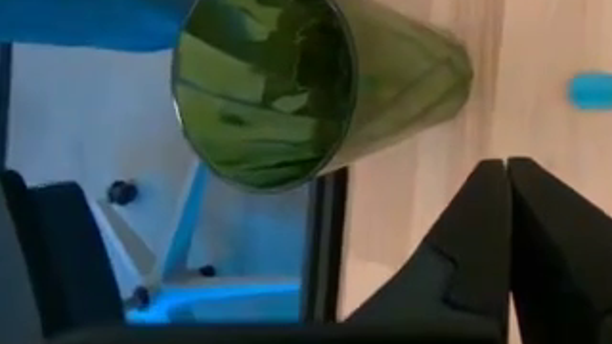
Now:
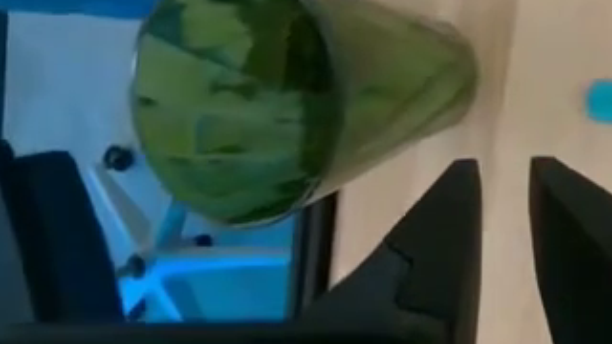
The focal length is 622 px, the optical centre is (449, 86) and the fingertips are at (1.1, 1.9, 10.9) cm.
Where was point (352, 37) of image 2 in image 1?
[363, 28]
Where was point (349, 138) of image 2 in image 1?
[359, 115]
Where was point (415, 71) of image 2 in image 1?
[415, 63]
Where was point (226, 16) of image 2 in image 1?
[255, 16]
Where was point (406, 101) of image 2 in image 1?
[407, 87]
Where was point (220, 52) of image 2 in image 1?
[249, 50]
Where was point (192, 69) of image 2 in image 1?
[225, 65]
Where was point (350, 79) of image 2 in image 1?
[361, 63]
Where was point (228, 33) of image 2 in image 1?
[256, 32]
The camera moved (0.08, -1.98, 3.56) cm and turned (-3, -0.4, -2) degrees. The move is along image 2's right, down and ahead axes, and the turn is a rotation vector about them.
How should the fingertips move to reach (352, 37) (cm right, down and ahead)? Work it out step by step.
Match in image 1: (363, 28)
Lens distortion: small
With the camera's turn undone = (363, 28) rotated by (3, 0.4, 2) degrees = (370, -8)
Parallax in y = -8 - 37 = -45 px
Pixels from centre = -8 - 86 = -94 px
Depth = (focal length · move down - pixels from centre · move ahead) / parallax = (622 · (-1.98) - (-94) · 3.56) / (-45) = (-1231.56 - (-334.64)) / (-45) = -896.92 / (-45) = 19.9 cm
Right of the camera = (x - centre x) · depth / focal length = (352 - 449) · 19.9 / 622 = -3.1 cm
Down from the camera = (y - centre y) · depth / focal length = (37 - 86) · 19.9 / 622 = -1.6 cm
From the fingertips = (right, down, depth) - fingertips = (-3.1, -1.6, 19.9) - (1.1, 1.9, 10.9) = (-4.2, -3.5, 9.0) cm
Between the fingers? no
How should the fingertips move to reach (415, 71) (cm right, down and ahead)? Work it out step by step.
Match in image 1: (415, 63)
Lens distortion: small
With the camera's turn undone = (415, 63) rotated by (3, 0.4, 2) degrees = (421, 29)
Parallax in y = 29 - 71 = -42 px
Pixels from centre = 29 - 86 = -57 px
Depth = (focal length · move down - pixels from centre · move ahead) / parallax = (622 · (-1.98) - (-57) · 3.56) / (-42) = (-1231.56 - (-202.92)) / (-42) = -1028.64 / (-42) = 24.5 cm
Right of the camera = (x - centre x) · depth / focal length = (415 - 449) · 24.5 / 622 = -1.3 cm
Down from the camera = (y - centre y) · depth / focal length = (71 - 86) · 24.5 / 622 = -0.6 cm
From the fingertips = (right, down, depth) - fingertips = (-1.3, -0.6, 24.5) - (1.1, 1.9, 10.9) = (-2.4, -2.5, 13.6) cm
Between the fingers? no
